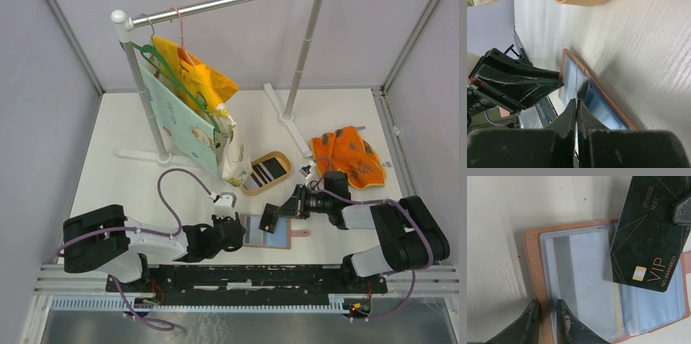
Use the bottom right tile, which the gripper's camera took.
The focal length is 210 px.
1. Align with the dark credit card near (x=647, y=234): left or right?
right
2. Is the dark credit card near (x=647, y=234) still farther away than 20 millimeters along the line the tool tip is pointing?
yep
